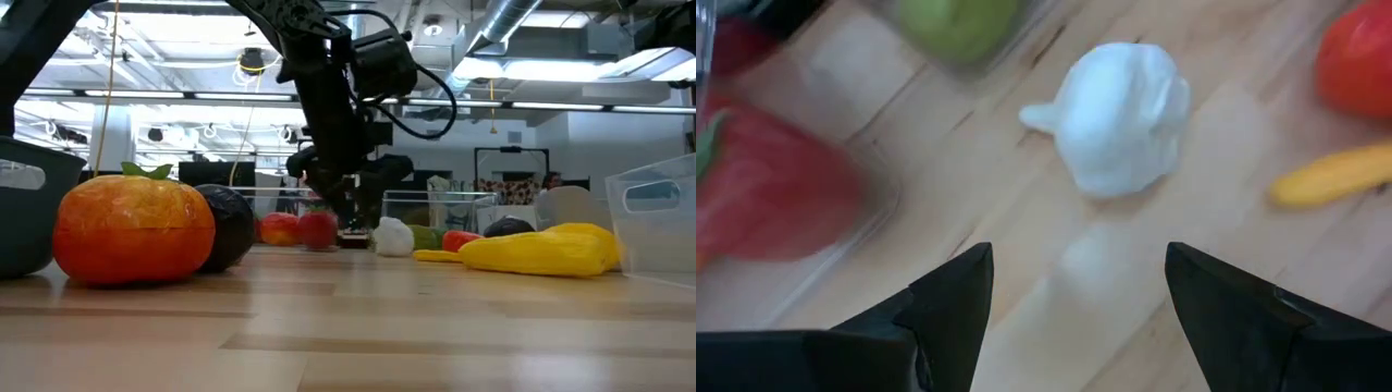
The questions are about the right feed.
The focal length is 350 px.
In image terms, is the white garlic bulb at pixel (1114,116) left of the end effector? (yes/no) no
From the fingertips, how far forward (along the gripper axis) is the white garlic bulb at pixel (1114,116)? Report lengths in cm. approx. 3.1 cm
